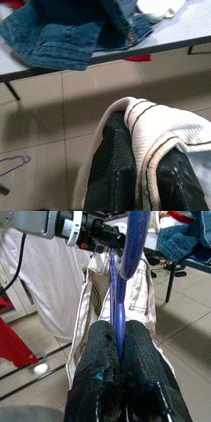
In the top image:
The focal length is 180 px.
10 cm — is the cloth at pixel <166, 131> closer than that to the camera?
yep

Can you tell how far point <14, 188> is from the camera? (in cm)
~84.8 cm

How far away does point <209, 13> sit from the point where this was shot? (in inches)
~13.3 in

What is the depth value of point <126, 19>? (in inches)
~9.6 in

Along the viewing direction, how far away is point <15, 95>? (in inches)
~43.1 in

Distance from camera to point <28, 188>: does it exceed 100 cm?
nope

